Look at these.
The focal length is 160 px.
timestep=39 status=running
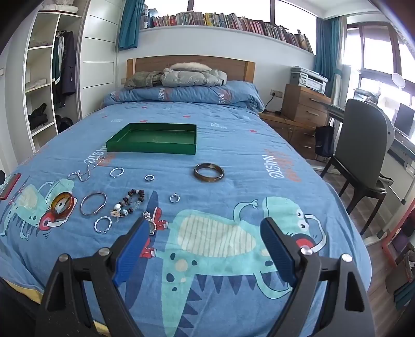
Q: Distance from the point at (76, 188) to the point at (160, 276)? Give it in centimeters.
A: ~30.9 centimeters
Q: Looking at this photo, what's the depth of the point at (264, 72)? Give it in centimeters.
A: ~155.2 centimeters
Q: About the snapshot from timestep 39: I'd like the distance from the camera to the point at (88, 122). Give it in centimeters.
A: ~77.4 centimeters
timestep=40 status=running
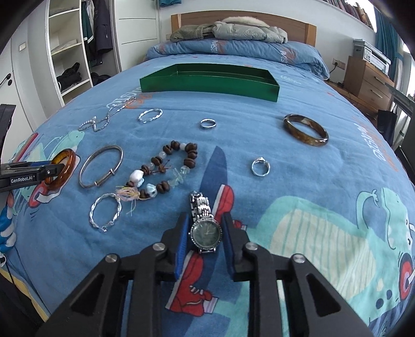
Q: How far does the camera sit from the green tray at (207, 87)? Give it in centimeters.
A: ~28.0 centimeters
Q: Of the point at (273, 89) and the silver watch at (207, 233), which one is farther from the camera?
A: the point at (273, 89)
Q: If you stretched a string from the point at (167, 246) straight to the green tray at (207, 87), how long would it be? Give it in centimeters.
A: ~29.3 centimeters
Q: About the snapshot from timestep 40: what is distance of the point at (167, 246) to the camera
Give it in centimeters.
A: ~7.7 centimeters
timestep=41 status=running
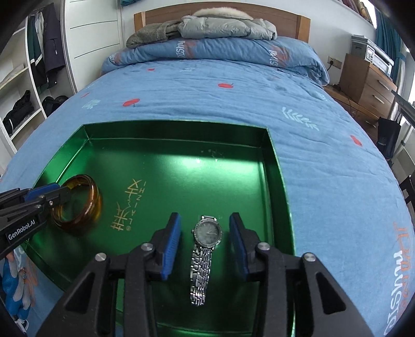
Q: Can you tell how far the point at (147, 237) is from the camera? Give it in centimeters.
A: ~12.7 centimeters
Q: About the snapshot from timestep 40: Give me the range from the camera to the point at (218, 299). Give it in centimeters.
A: ~7.8 centimeters
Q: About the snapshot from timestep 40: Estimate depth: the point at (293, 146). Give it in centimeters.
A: ~17.1 centimeters
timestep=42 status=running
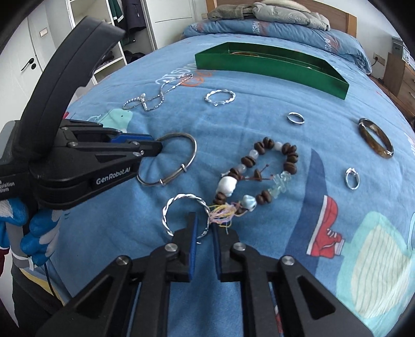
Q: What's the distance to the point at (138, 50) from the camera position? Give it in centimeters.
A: ~114.0 centimeters
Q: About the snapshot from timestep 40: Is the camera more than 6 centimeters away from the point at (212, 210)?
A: yes
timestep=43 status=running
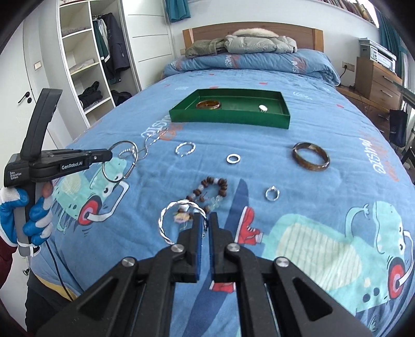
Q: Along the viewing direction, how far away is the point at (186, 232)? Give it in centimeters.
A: ~9.5 centimeters
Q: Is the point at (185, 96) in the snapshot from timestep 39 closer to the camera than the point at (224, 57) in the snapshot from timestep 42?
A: no
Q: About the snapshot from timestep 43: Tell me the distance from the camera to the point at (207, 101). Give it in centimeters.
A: ~45.0 centimeters
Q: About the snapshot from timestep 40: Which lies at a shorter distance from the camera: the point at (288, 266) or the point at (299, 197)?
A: the point at (288, 266)
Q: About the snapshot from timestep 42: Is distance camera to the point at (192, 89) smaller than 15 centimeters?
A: no
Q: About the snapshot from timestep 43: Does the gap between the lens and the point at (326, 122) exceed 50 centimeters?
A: no
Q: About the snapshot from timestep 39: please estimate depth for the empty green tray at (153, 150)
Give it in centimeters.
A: ~46.1 centimeters
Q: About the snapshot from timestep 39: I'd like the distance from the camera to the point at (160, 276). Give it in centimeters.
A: ~18.9 centimeters
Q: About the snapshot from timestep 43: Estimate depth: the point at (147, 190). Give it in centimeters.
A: ~25.1 centimeters
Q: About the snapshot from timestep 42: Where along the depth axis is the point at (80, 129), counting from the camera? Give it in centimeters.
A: ~10.9 centimeters
